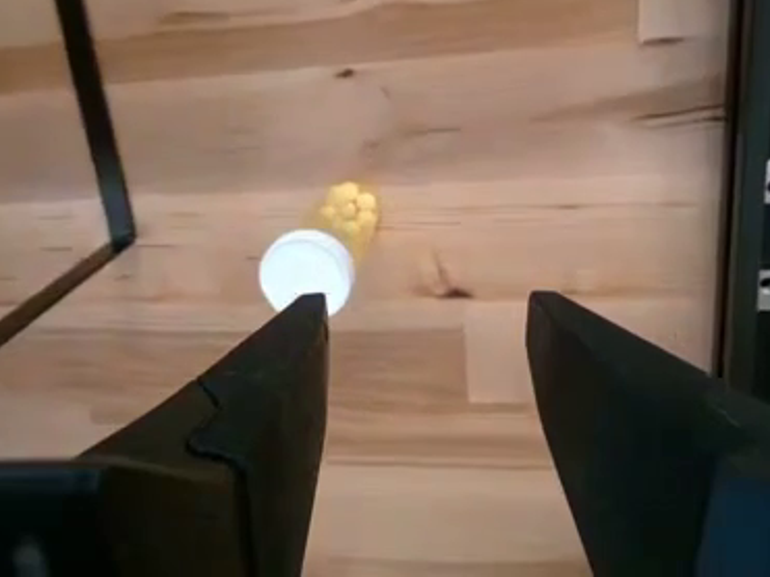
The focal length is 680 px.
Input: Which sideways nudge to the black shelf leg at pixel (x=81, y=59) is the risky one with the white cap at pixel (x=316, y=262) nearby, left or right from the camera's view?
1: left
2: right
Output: 2
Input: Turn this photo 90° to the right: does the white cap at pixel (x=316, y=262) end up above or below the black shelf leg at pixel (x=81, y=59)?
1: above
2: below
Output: 2
